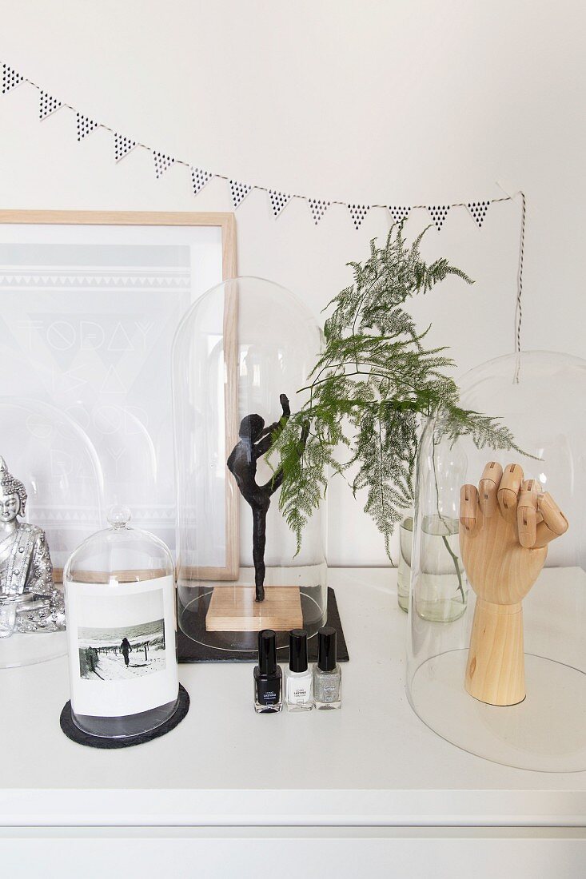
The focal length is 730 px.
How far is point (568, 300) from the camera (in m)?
0.88
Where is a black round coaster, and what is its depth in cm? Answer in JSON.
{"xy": [130, 739], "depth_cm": 59.5}
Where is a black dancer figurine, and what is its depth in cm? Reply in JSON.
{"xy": [248, 483], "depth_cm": 72.7}
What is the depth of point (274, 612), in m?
0.74
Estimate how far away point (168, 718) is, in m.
0.62
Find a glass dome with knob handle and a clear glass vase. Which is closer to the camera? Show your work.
Glass dome with knob handle: pixel (121, 631), depth ≈ 59.6 cm
Clear glass vase: pixel (438, 530), depth ≈ 67.8 cm
Compare the depths: 59.6 < 67.8
Closer: glass dome with knob handle
